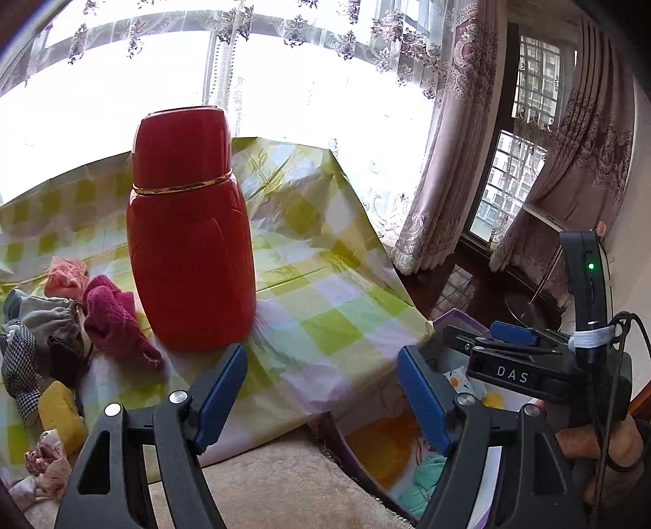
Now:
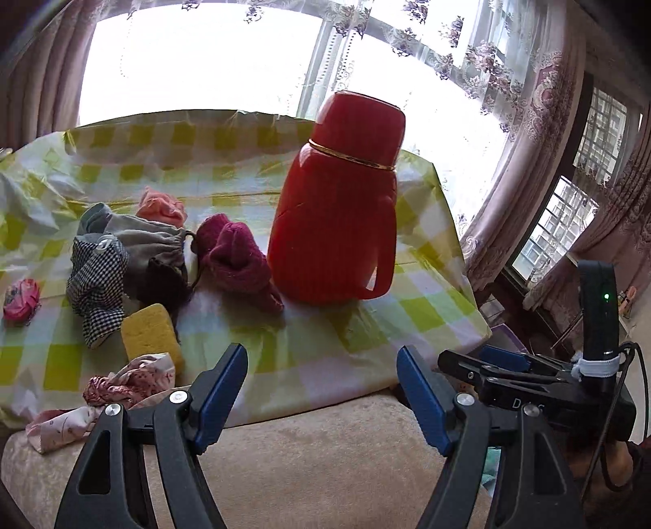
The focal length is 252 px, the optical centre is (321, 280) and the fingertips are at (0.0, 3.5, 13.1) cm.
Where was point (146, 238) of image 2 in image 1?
[45, 317]
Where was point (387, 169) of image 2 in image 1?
[217, 181]
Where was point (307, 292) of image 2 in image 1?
[184, 341]
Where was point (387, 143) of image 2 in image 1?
[206, 154]
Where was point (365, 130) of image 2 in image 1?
[179, 150]
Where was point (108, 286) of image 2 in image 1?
[21, 372]
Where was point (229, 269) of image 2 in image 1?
[99, 337]
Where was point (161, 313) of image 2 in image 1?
[57, 390]
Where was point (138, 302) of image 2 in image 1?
[52, 379]
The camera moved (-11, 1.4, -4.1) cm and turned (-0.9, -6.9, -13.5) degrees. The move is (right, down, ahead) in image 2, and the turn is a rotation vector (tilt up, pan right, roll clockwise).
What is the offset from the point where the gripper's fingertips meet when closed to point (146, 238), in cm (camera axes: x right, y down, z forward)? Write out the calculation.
Match in image 1: (45, 317)
Lens distortion: too large to triangulate
Depth by eye ~ 23.4 cm
Right of the camera ~ -20.0 cm
Down from the camera ~ -4.8 cm
Offset = (right, down, depth) - fingertips = (-20.0, -4.8, 23.4) - (0.0, 3.5, 13.1) = (-20.0, -8.3, 10.3) cm
Between the fingers? no
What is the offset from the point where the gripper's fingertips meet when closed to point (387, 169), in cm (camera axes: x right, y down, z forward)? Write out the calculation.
Match in image 1: (217, 181)
Lens distortion: too large to triangulate
Depth by eye ~ 22.0 cm
Right of the camera ~ 6.5 cm
Down from the camera ~ -10.8 cm
Offset = (right, down, depth) - fingertips = (6.5, -10.8, 22.0) - (0.0, 3.5, 13.1) = (6.5, -14.3, 8.9) cm
Between the fingers? no
